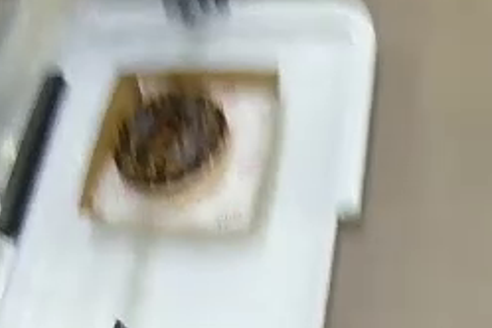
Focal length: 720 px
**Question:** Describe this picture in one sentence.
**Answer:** A blurry view from above shows a round, dark-topped item that looks like a pastry in a shallow square box on a white surface, with a brownish-grey area to the right.

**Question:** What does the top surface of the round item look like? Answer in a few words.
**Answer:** Dark brown with lighter streaks

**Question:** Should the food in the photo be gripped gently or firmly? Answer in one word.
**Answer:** Gently

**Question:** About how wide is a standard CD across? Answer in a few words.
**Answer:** About 12 centimetres

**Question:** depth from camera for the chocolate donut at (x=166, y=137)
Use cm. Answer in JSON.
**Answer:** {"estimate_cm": 54}

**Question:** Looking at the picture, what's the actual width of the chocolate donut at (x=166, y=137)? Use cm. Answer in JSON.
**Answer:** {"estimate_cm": 9}

